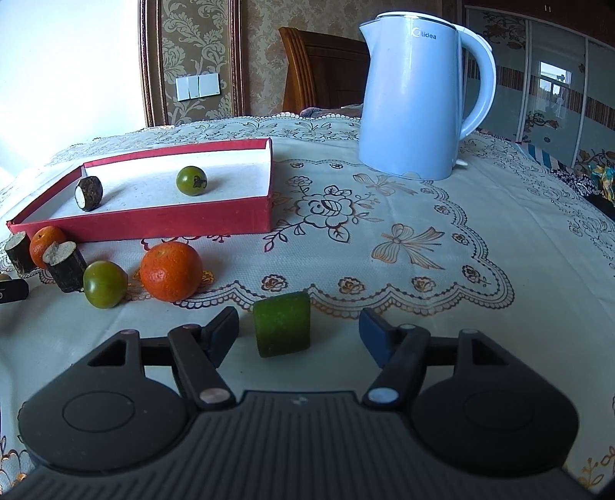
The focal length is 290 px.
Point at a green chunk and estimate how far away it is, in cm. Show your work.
Position in the image: (283, 324)
Opposite edges: (254, 328), (310, 320)
Apparent span = √((310 − 254)² + (328 − 320)²) = 57 px
Actual span ≈ 2.7 cm
Depth = focal length × actual span ÷ apparent span = 290 × 2.7 ÷ 57 = 13.7 cm
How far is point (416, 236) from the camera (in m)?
0.24
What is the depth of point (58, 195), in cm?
29.8
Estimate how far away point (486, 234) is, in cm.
24.1
